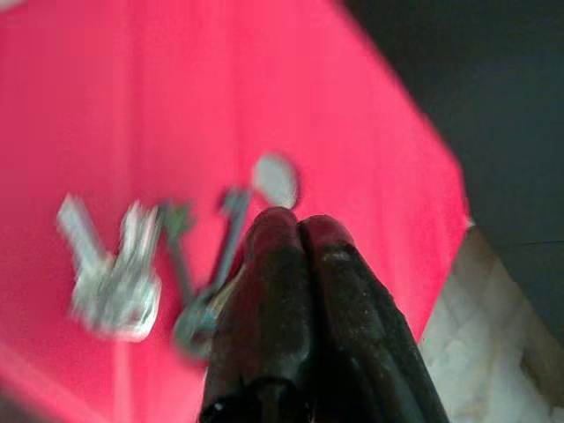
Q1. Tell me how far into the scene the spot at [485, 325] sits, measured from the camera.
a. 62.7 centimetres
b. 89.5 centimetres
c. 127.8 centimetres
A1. b

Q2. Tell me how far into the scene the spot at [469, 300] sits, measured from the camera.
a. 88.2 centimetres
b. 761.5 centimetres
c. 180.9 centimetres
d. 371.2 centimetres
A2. a

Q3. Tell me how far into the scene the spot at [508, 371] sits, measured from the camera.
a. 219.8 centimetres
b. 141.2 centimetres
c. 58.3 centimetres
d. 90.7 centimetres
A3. d

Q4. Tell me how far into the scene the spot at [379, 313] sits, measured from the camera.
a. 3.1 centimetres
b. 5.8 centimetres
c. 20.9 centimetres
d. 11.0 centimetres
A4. b

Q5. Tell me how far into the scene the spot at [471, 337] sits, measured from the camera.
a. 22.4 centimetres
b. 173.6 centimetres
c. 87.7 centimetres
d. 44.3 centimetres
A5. c

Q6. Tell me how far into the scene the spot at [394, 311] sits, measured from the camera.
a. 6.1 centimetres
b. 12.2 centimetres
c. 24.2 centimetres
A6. a

